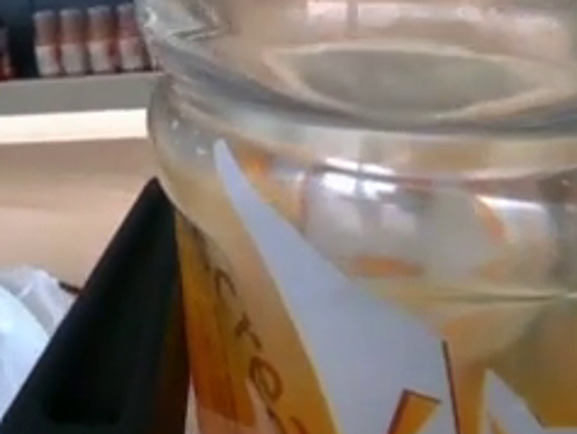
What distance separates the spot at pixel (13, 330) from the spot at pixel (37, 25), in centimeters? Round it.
About 164 centimeters.
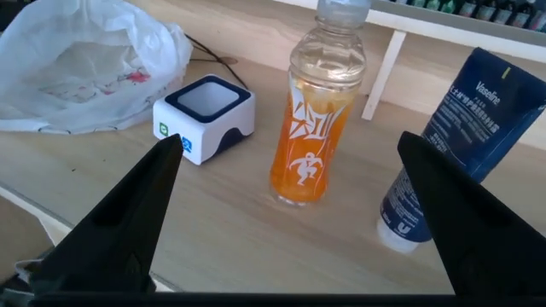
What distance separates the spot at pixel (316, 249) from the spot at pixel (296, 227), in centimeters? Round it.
About 3 centimeters.
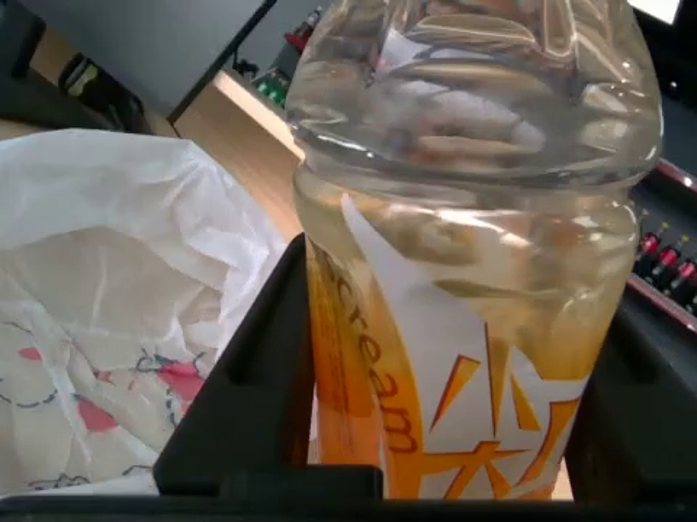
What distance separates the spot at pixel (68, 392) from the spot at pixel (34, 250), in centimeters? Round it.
About 12 centimeters.
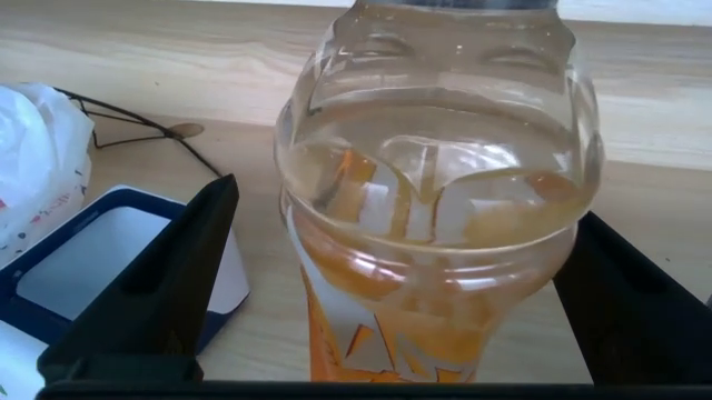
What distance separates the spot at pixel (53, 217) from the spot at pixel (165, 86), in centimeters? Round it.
About 25 centimeters.
